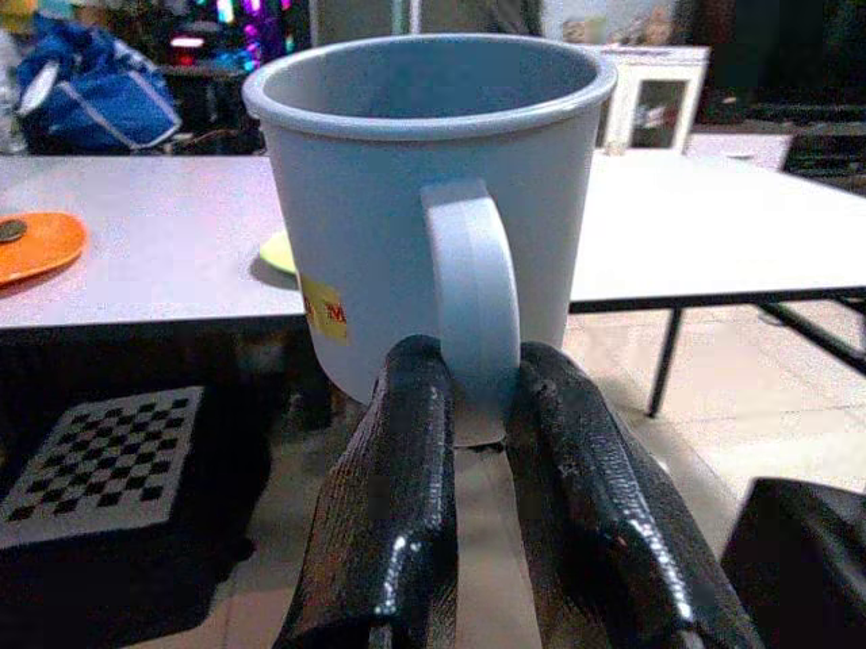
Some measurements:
- How long is the handle near (476, 290) in reality? Report lengths in cm.
- The real-world length of the handle near (476, 290) comes to approximately 4 cm.
- What's the as-the-crow-flies distance from the mug near (430, 156) to the handle near (476, 290)? Report lengths in cm.
- The estimated distance from the handle near (476, 290) to the mug near (430, 156) is 3 cm.
- Does the handle near (476, 290) surpass 3 cm in width?
- no
